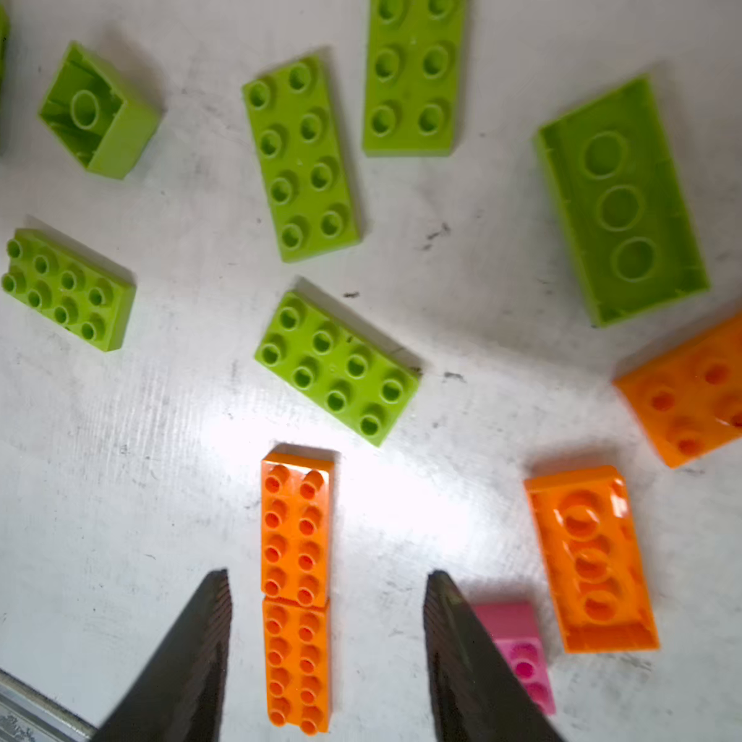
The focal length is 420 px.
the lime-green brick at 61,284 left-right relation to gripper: Left.
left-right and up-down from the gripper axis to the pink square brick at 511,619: Right 0.07 metres and down 0.07 metres.
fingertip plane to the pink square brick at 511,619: 0.05 metres.
